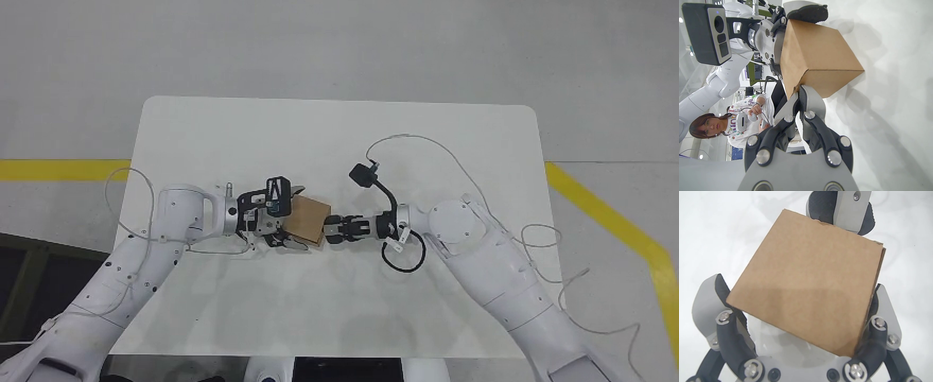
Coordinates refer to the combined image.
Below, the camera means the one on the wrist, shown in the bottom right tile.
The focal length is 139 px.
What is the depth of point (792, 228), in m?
0.102
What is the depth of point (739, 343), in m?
0.068
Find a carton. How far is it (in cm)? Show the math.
Location: (808, 285)
Opposite edges: (753, 256), (869, 303)
Apparent span = √((869 - 753)² + (303 - 256)²) = 125 px
Real span ≈ 8.2 cm
Depth = focal length × real span / apparent span = 139 × 8.2 / 125 = 9.1 cm
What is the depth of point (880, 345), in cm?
6.9
